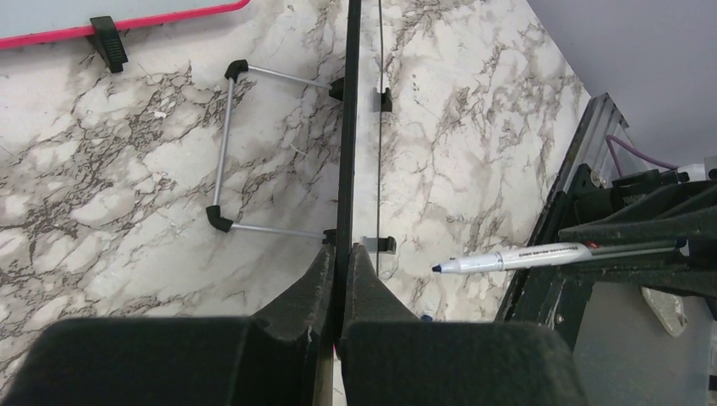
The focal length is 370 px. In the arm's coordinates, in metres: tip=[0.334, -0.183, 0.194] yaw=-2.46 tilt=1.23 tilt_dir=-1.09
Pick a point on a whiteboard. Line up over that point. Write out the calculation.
Whiteboard: at (35, 20)
Going straight down, the gripper lands at: (244, 287)
Offset right in the image ~ -0.157 m
Offset up in the image ~ 0.159 m
Image right, in the arm's axes = (cos(yaw), sin(yaw)) = (cos(-2.46), sin(-2.46)) = (-0.777, -0.630)
Image up, in the arm's axes = (-sin(yaw), cos(yaw)) = (0.630, -0.777)
Move = offset right * image right + offset up * image up = -0.157 * (-0.777, -0.630) + 0.159 * (0.630, -0.777) = (0.222, -0.025) m
New position = tip + move = (0.334, -0.183) + (0.222, -0.025) = (0.556, -0.208) m
Length of the move = sqrt(0.222**2 + (-0.025)**2) = 0.223 m
Lined up before moving (within 0.02 m)? 0.223 >= 0.02, so no
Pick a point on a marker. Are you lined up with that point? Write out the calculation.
Marker: at (563, 253)
Going straight down, the gripper lands at: (244, 287)
Offset right in the image ~ 0.101 m
Offset up in the image ~ 0.004 m
Image right, in the arm's axes = (cos(yaw), sin(yaw)) = (cos(-2.46), sin(-2.46)) = (-0.777, -0.630)
Image up, in the arm's axes = (-sin(yaw), cos(yaw)) = (0.630, -0.777)
Move = offset right * image right + offset up * image up = 0.101 * (-0.777, -0.630) + 0.004 * (0.630, -0.777) = (-0.076, -0.067) m
New position = tip + move = (0.334, -0.183) + (-0.076, -0.067) = (0.258, -0.250) m
Length of the move = sqrt((-0.076)**2 + (-0.067)**2) = 0.101 m
Lined up (within 0.02 m)? 0.101 >= 0.02, so no
